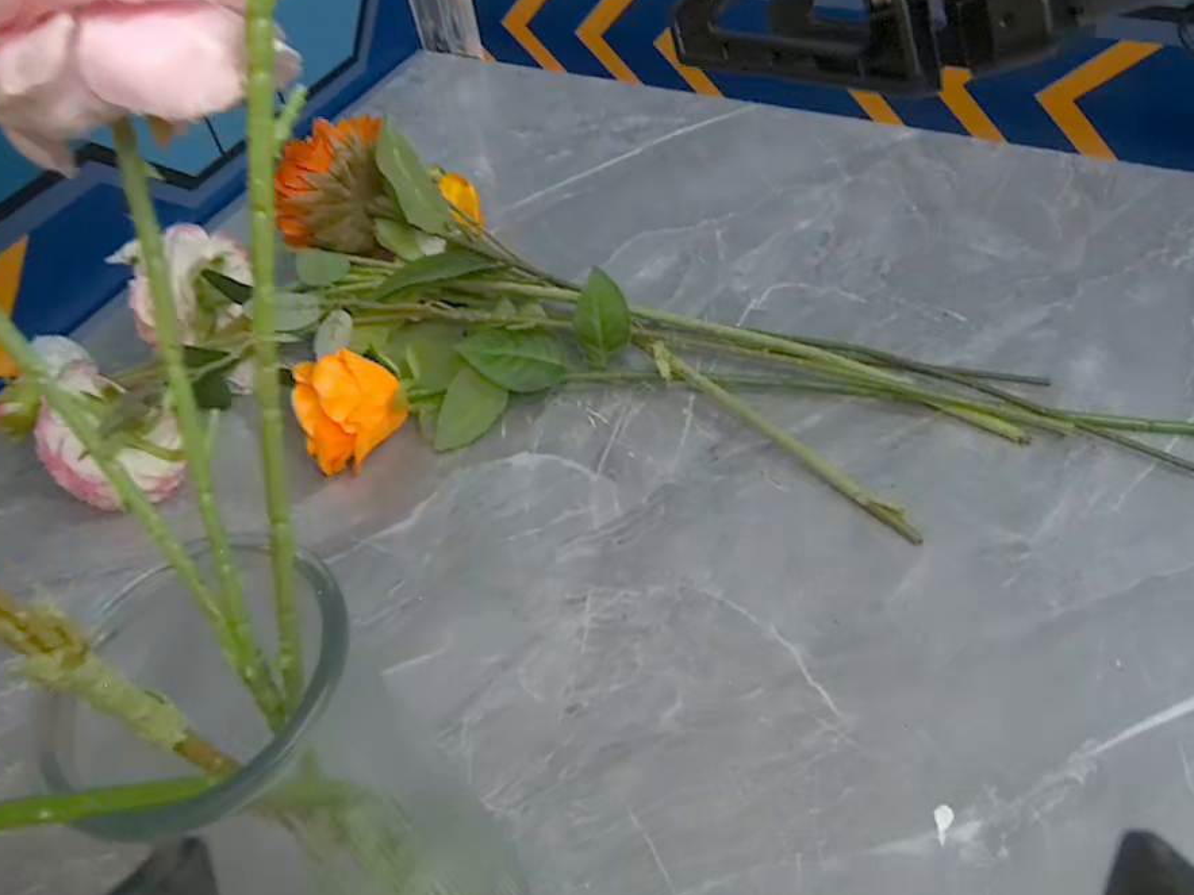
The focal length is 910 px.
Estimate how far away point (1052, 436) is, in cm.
47.9
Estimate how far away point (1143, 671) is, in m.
0.388
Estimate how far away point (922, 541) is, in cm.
44.0
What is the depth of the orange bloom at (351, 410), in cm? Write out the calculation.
True size ≈ 5.3 cm
Edge pixels: (334, 356), (366, 455)
Size in pixels = √((366 - 334)² + (455 - 356)²) = 104 px
Distance from the camera = focal length · true size / size in pixels = 910 · 5.3 / 104 = 46.4 cm
